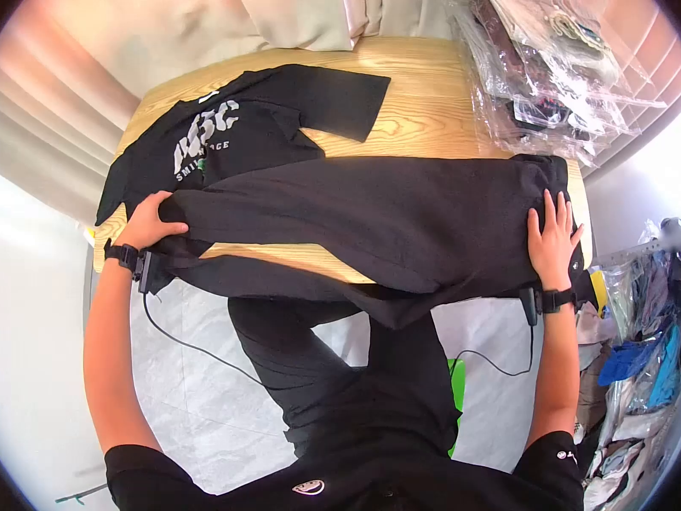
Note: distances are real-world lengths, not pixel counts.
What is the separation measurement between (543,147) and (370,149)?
334mm

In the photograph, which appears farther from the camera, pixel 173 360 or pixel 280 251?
pixel 173 360

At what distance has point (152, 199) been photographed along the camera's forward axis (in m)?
0.37

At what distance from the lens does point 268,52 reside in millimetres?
522

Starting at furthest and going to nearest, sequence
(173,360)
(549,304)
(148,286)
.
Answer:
(173,360) → (148,286) → (549,304)

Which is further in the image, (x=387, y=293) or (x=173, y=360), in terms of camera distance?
(x=173, y=360)

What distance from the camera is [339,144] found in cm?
42.9

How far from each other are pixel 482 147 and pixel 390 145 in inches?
6.82

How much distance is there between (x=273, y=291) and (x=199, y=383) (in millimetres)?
1194

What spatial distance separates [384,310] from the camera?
39.1cm

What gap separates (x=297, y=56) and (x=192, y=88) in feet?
1.02

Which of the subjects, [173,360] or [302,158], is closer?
[302,158]

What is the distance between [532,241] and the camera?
33.8 cm

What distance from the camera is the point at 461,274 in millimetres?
374

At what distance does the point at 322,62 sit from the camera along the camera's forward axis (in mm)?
479

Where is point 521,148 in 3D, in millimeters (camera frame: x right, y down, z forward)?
(334, -194, 366)

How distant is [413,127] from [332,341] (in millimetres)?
927

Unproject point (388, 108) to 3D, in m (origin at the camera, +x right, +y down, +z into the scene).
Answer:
(0.091, -0.276, 0.432)

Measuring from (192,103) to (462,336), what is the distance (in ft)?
4.12

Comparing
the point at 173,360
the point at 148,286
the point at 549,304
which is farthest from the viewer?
the point at 173,360

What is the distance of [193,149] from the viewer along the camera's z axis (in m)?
0.45

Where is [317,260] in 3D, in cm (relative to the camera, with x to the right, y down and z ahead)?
(-3.3, 0.7, 38.6)

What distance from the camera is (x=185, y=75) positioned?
556 mm
